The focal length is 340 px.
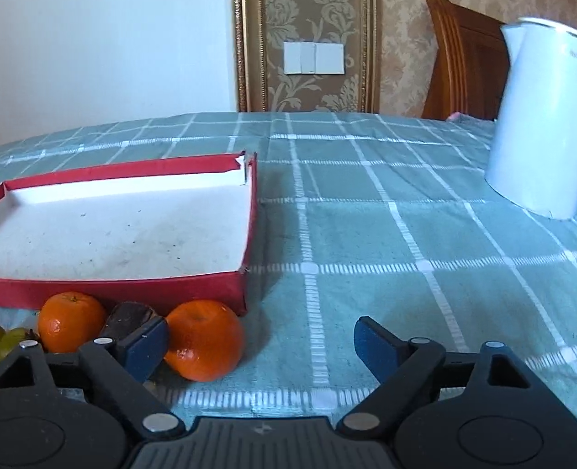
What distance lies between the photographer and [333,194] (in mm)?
344

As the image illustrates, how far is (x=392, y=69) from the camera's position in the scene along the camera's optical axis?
3.142ft

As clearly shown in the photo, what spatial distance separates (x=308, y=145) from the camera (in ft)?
1.56

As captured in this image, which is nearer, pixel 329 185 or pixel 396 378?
pixel 396 378

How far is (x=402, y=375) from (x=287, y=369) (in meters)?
0.11

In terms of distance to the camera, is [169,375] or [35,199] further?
[35,199]

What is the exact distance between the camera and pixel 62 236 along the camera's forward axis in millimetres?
269

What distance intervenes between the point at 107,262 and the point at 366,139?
0.41m

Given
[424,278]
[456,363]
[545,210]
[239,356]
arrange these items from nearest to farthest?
[456,363], [239,356], [424,278], [545,210]

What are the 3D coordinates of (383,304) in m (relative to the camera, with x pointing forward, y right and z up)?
(0.215, 0.062, -0.045)

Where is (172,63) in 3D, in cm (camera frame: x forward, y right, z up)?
(78.8, -29.9, 45.5)

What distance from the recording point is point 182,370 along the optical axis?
0.491 feet

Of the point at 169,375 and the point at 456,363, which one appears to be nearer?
the point at 456,363

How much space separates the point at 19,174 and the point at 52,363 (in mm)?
524

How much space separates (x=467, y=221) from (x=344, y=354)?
20.8 centimetres

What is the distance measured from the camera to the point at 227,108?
0.90 m

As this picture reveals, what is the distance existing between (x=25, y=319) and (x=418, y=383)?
24.7 cm

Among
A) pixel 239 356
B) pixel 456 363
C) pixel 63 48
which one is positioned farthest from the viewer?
pixel 63 48

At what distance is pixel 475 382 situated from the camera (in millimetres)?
67

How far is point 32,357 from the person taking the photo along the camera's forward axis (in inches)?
2.68

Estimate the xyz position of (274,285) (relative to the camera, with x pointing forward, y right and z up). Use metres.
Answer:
(0.229, -0.009, -0.034)

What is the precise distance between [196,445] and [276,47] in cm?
89.5

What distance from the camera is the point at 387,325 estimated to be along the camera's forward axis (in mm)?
199
